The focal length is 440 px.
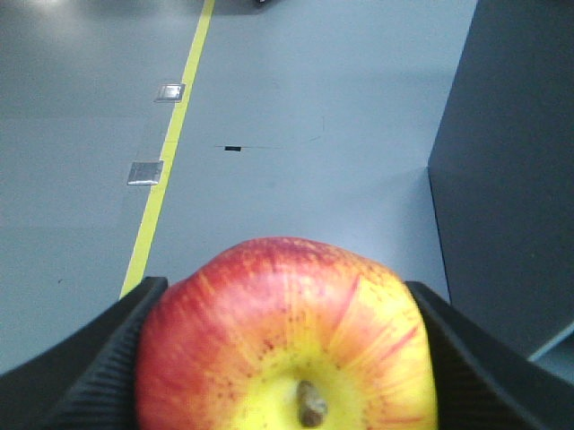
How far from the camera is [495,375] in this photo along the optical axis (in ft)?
0.285

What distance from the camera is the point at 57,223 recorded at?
61.64 inches

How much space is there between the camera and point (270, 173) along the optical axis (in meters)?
1.631

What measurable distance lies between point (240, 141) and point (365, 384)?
65.94 inches

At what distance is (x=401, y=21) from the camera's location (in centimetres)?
212.9

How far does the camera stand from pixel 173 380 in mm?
97

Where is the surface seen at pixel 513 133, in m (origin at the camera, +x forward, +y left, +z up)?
(0.897, -0.458, 0.137)

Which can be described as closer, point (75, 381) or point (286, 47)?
point (75, 381)

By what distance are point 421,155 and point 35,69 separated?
1.799 meters

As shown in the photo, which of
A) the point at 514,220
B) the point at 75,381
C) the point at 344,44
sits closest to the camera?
the point at 75,381

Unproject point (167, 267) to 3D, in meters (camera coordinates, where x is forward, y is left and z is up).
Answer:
(1.431, 0.382, -0.215)

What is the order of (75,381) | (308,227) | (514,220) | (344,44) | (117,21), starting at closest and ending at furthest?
(75,381) → (514,220) → (308,227) → (344,44) → (117,21)

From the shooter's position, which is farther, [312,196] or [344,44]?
[344,44]

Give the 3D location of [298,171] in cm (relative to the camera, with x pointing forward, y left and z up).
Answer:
(162.7, -4.6, 10.9)

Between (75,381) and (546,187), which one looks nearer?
(75,381)

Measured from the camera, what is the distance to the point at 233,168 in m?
1.655

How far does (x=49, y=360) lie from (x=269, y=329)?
0.045 metres

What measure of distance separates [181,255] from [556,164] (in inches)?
42.89

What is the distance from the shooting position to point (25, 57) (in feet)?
7.098

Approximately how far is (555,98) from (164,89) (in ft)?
5.234

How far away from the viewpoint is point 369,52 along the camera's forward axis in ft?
6.574

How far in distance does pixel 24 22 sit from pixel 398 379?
9.305 feet

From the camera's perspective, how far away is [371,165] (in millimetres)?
1621
